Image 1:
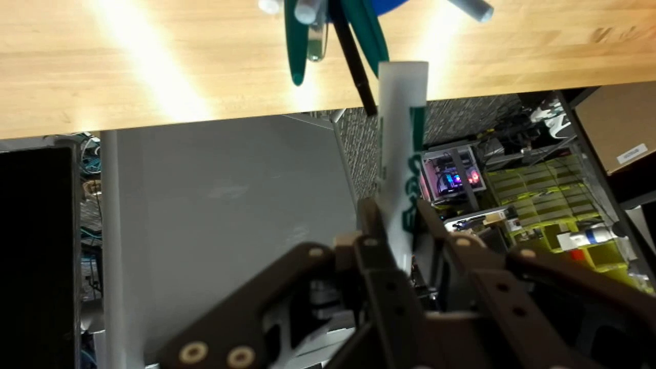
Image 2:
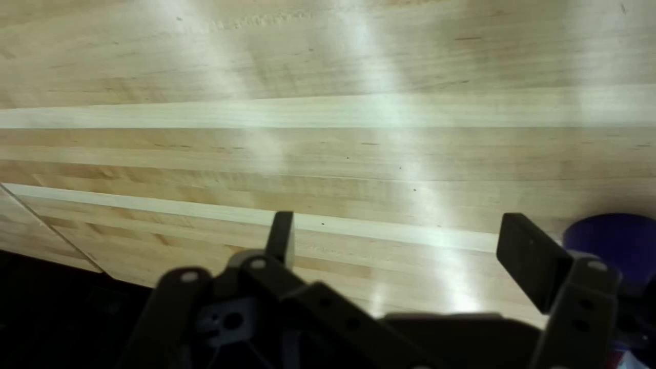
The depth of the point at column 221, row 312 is 110mm.
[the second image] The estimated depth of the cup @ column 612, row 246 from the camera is 231mm.
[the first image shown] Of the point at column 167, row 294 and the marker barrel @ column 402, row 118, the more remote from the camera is the point at column 167, row 294.
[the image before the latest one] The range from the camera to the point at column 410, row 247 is 158mm.
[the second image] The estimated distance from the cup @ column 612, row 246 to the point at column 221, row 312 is 239mm.
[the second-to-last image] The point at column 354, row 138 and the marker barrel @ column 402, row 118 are 2469mm apart.
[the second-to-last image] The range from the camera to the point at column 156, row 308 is 1002mm.
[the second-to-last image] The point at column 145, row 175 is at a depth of 1082mm.
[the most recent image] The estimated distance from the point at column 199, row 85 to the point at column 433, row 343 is 261mm.
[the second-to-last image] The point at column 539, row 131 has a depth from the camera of 3385mm.
